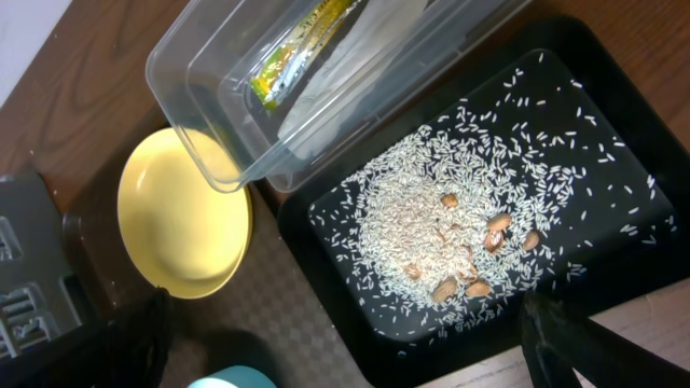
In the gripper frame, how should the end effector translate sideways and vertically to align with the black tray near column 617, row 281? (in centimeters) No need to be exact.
Right 20 cm / down 9 cm
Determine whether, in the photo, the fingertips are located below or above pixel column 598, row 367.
Above
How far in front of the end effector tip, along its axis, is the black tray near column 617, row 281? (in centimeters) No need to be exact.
Around 13 cm
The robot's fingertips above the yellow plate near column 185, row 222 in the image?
No
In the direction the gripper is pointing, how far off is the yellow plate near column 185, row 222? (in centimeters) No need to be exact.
Around 27 cm
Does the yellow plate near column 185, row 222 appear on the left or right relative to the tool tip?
Left
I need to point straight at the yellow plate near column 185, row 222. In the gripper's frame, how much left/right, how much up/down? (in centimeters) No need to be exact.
Left 18 cm / down 12 cm
